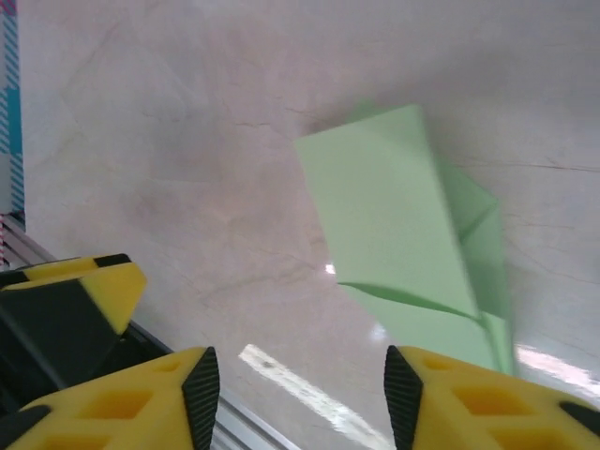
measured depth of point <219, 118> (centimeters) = 27
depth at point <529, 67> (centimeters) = 17
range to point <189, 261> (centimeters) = 32
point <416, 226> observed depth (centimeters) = 21
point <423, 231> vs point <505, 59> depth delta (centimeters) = 4
